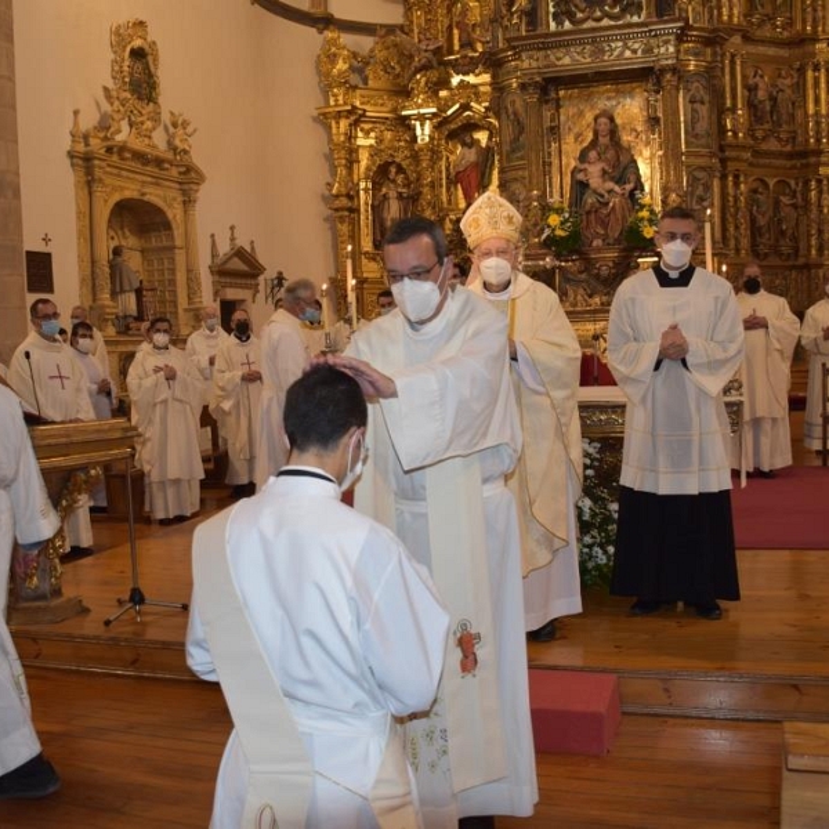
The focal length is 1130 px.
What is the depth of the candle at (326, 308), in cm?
602.7
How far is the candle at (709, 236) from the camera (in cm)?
665.6
